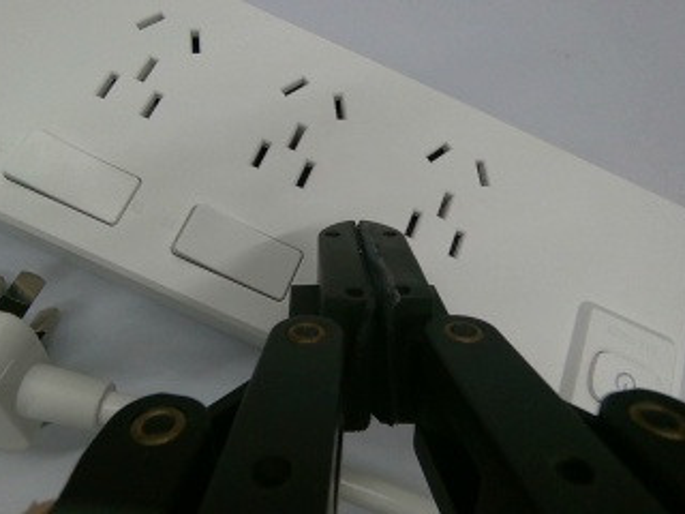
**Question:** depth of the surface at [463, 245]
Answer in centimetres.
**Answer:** Around 12.4 centimetres

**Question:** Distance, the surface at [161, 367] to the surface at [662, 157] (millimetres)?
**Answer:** Around 189 millimetres

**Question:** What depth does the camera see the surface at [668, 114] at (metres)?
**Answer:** Around 0.184 metres

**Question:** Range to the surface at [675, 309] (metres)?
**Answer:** Around 0.130 metres

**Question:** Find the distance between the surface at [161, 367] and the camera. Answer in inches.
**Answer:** Around 4.9 inches

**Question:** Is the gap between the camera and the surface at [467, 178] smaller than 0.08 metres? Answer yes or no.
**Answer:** No

